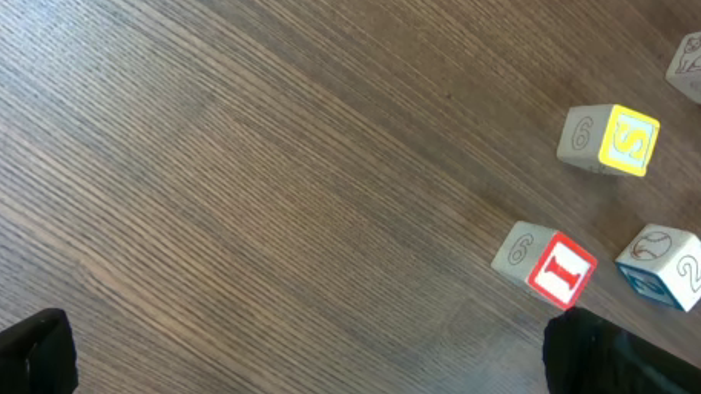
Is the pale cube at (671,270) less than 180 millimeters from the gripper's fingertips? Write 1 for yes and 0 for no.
0
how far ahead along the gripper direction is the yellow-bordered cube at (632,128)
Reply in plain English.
About 154 millimeters.
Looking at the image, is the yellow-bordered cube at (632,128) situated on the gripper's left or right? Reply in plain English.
Should be right.
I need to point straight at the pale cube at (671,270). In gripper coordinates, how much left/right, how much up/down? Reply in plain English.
Move the gripper 180 millimeters right and 90 millimeters down.
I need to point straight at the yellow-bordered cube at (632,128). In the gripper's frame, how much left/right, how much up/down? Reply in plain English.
Go 154 millimeters right and 21 millimeters down.
